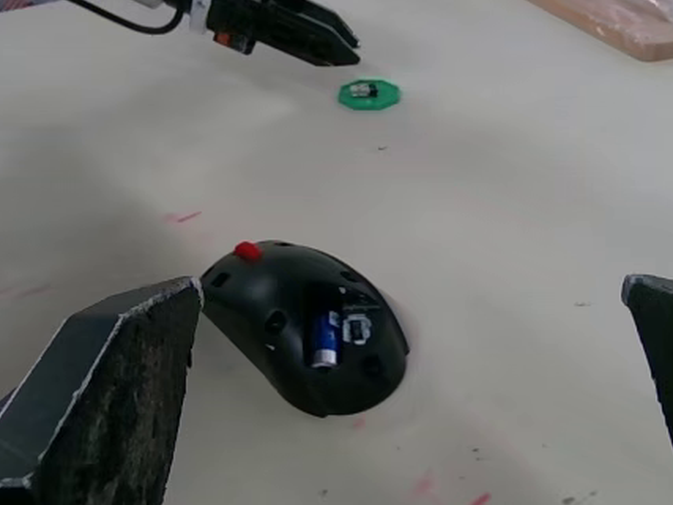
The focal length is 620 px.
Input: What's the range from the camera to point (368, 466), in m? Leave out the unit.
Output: 0.221
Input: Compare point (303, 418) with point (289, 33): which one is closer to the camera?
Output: point (303, 418)
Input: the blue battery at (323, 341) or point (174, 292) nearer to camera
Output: point (174, 292)
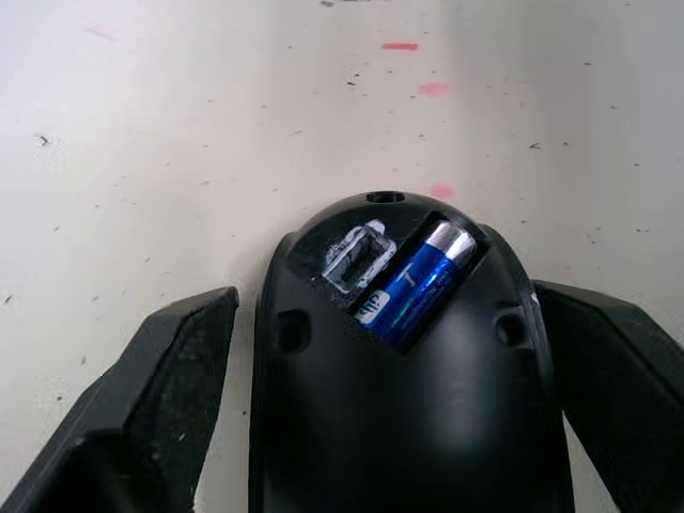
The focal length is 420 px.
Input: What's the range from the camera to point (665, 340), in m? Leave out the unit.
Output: 0.065
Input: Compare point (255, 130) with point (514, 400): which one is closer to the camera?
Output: point (514, 400)
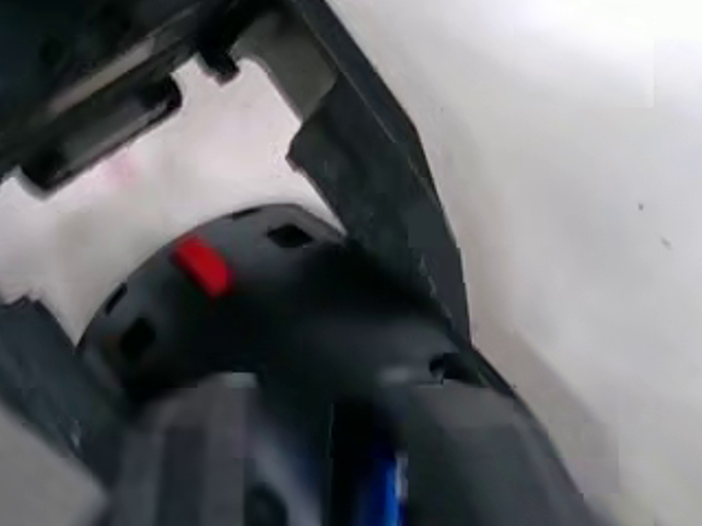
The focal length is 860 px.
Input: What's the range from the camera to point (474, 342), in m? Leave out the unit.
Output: 0.172
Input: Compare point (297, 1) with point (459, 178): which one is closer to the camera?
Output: point (297, 1)
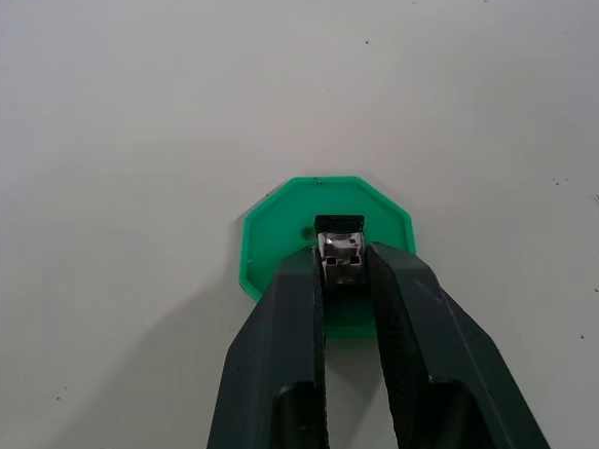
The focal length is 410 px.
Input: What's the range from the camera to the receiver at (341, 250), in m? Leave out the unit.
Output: 0.099
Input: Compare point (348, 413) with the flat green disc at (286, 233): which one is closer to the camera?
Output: point (348, 413)
